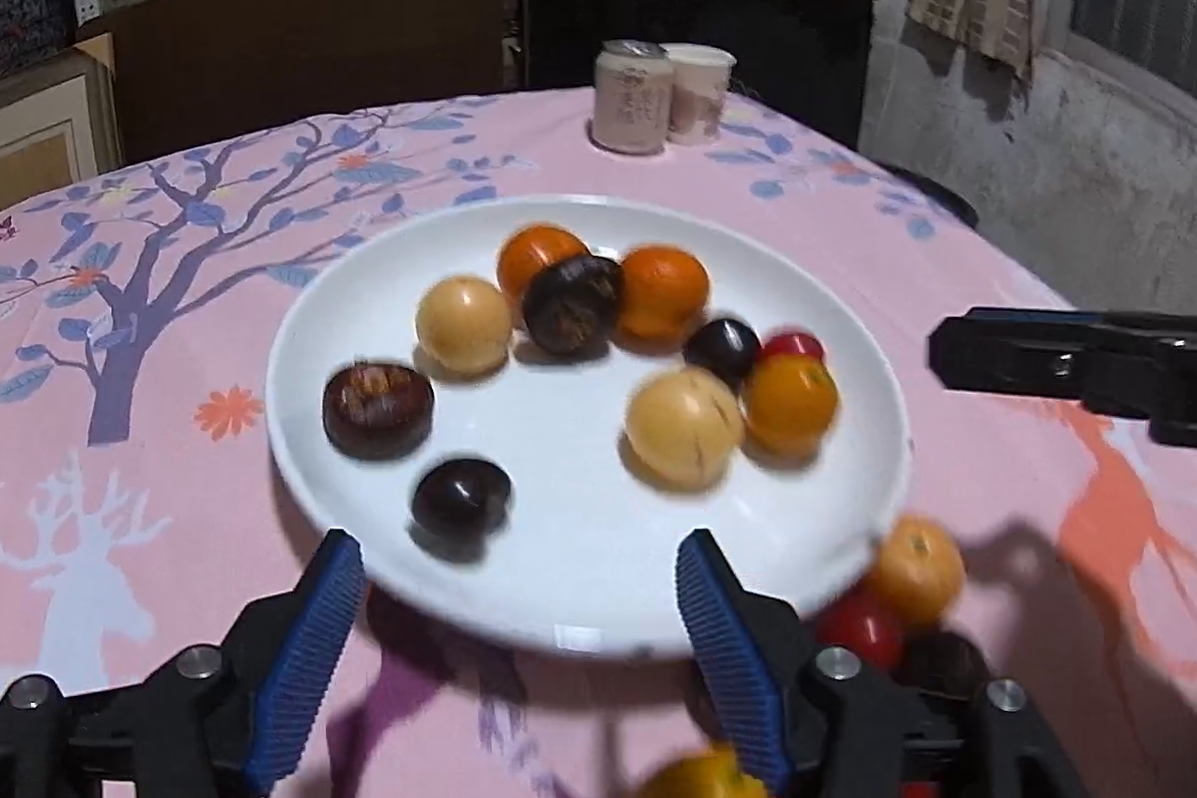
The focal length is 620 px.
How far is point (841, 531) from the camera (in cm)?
18.6
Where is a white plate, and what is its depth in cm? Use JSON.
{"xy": [584, 553], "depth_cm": 19.7}
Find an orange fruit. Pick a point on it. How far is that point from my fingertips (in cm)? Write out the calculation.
Where the fingertips would meet: at (516, 549), depth ≈ 13.1 cm
Orange fruit: at (663, 282), depth ≈ 25.8 cm
Ahead = object depth − fingertip depth = 25.8 − 13.1 = 12.7 cm
Right of the fingertips ≈ 6.3 cm
Down from the fingertips ≈ -8.1 cm
Straight-line distance = √(ahead² + right² + down²) = √(12.7² + 6.3² + (-8.1)²) = 16.3 cm
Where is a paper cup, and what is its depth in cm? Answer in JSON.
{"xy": [702, 65], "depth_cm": 45.8}
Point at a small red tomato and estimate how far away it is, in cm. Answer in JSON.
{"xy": [857, 622], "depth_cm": 15.6}
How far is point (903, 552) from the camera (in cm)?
17.1
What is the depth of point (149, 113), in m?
1.001
